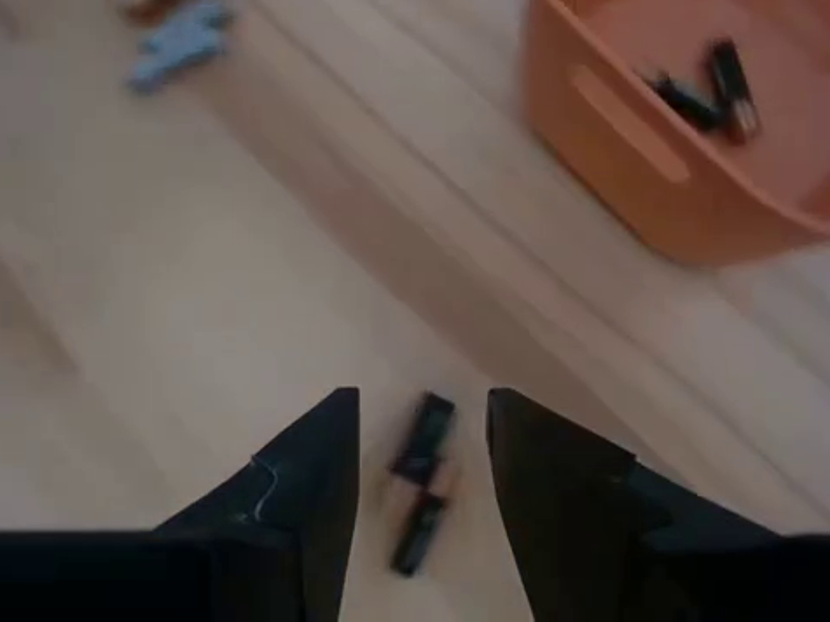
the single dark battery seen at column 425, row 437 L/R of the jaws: Right
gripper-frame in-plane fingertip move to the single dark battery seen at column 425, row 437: Right 1.1 centimeters, down 5.9 centimeters
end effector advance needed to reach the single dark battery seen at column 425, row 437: 8.1 centimeters
